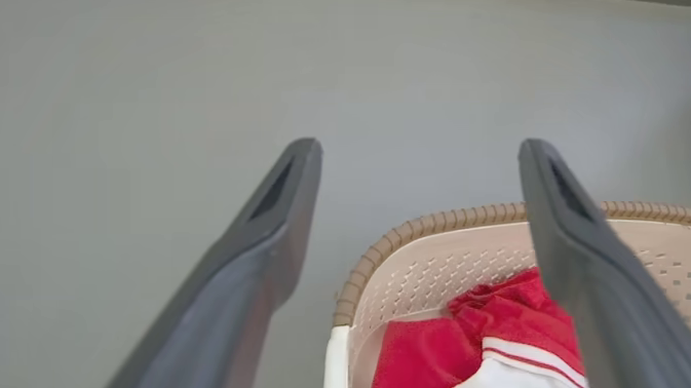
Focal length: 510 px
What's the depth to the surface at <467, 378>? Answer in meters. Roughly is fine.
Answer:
The camera is 0.32 meters from the surface at <467, 378>.
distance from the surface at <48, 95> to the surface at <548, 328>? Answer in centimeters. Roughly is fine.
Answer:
About 44 centimeters, straight-line.
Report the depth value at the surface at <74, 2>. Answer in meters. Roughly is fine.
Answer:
It's 0.48 meters away.
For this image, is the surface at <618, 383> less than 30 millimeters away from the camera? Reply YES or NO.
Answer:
NO.
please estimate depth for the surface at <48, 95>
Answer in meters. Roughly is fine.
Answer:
I'd say 0.44 meters.
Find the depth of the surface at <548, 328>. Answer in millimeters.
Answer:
That's 339 millimeters.
